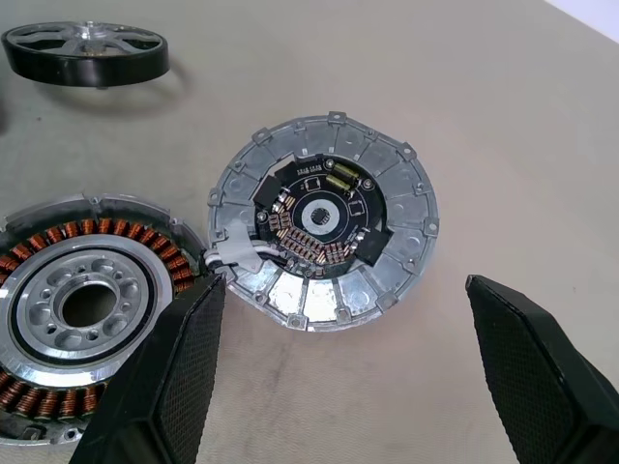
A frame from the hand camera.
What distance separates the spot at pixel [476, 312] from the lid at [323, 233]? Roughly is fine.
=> 7 centimeters
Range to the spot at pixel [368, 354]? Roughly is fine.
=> 17 centimeters
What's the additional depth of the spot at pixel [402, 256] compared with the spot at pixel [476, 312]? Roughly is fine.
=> 4 centimeters
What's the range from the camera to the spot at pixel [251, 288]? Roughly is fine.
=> 14 centimeters
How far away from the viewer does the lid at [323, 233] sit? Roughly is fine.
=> 15 centimeters
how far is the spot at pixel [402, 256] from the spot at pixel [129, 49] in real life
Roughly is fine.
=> 20 centimeters
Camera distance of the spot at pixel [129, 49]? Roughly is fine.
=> 22 centimeters
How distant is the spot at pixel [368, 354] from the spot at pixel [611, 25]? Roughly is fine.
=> 56 centimeters
